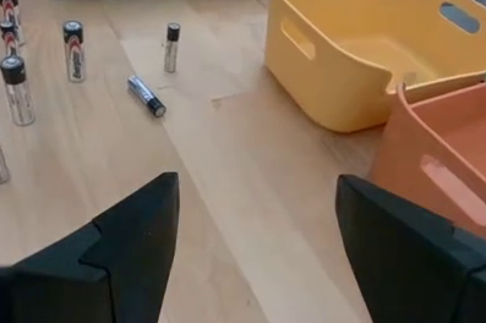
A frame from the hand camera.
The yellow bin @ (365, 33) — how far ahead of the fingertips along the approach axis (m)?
~0.341 meters
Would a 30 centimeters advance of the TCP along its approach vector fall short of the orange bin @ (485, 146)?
No
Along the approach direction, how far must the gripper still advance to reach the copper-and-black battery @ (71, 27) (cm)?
~18.9 centimeters
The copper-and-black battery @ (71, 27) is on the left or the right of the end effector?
Left
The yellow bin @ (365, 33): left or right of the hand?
Right
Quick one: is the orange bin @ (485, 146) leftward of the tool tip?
No
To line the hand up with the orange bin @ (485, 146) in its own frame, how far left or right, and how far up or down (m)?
Right: 0.211 meters, down: 0.085 meters
